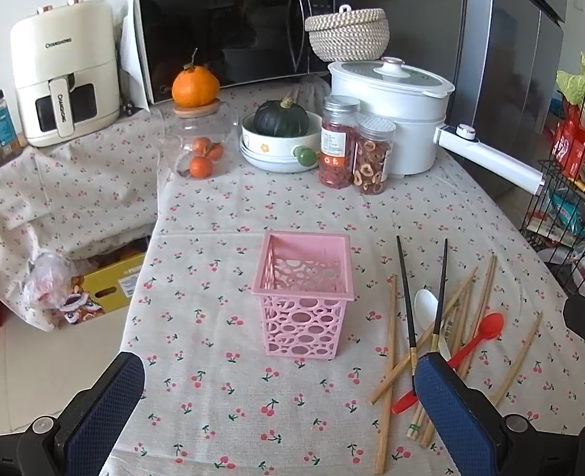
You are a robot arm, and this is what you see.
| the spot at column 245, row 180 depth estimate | 55 cm. |
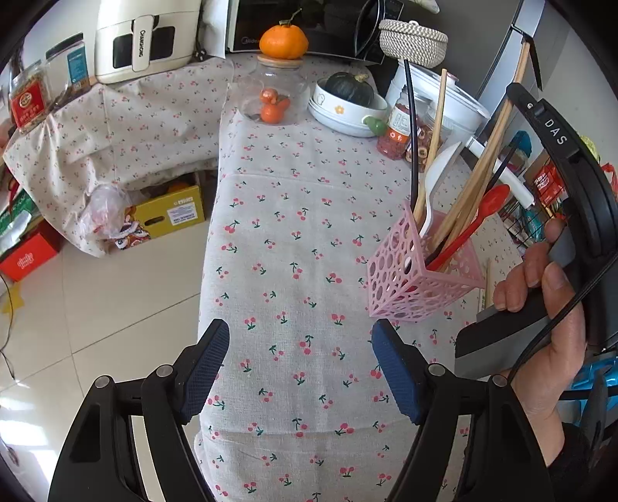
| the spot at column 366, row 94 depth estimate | 36 cm. |
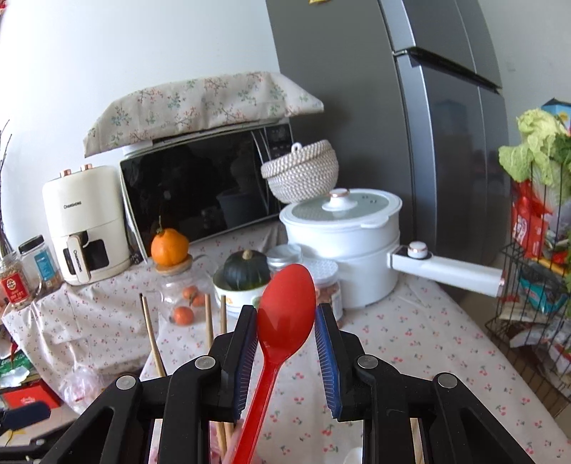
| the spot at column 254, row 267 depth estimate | 51 cm. |
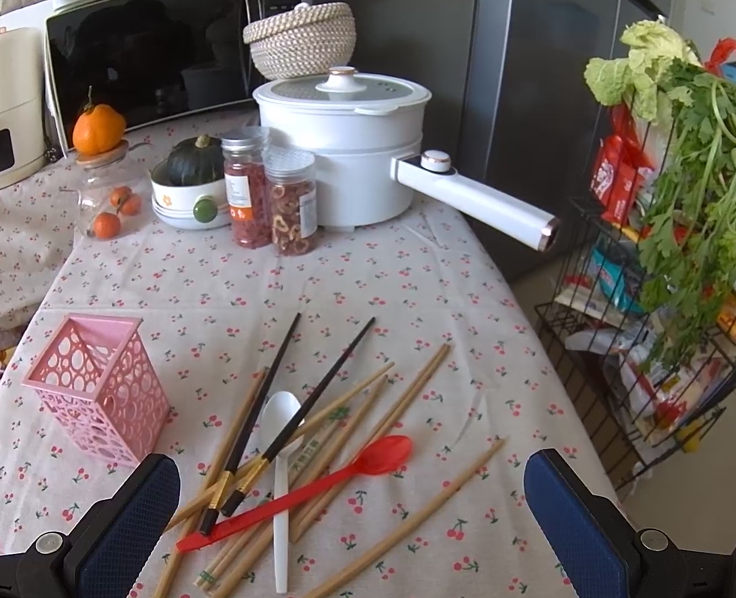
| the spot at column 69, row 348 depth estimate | 26 cm. |
